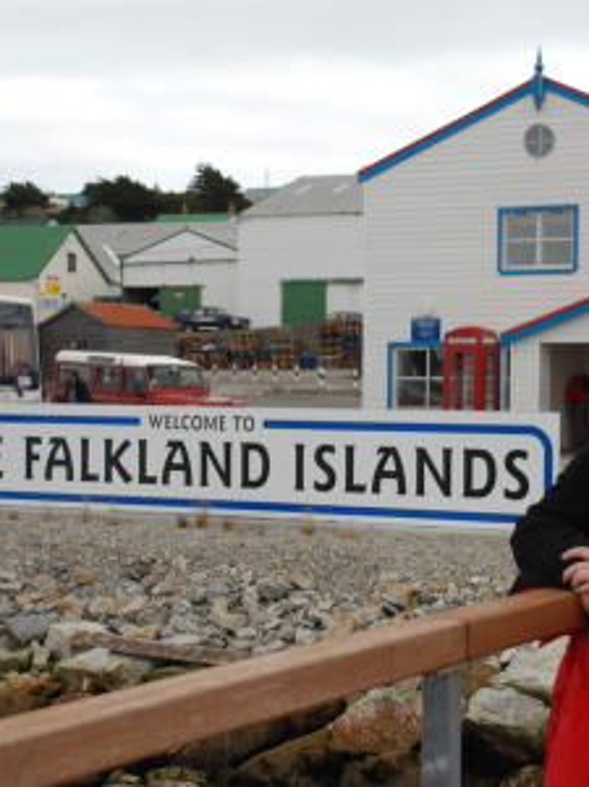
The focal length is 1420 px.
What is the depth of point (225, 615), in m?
12.215
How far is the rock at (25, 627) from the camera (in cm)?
1228.1
